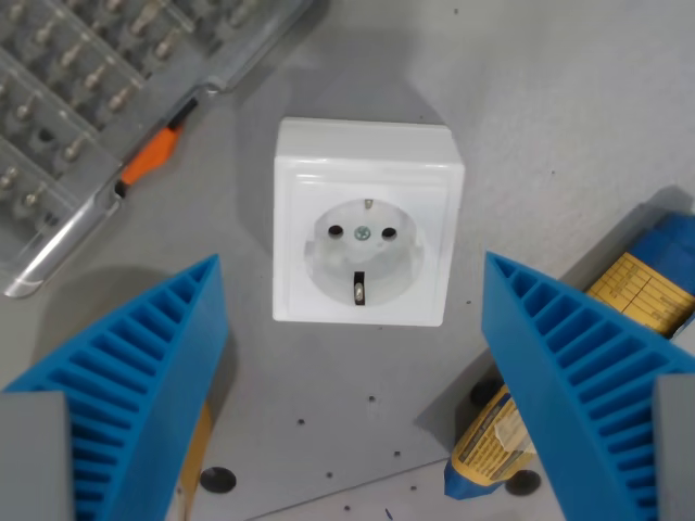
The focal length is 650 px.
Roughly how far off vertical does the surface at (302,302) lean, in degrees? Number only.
86
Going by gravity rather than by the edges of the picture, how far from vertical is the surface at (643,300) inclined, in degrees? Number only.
42
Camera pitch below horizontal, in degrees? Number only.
63
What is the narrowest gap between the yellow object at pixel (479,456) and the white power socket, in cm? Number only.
7
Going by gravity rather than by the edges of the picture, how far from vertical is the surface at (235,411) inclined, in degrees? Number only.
90
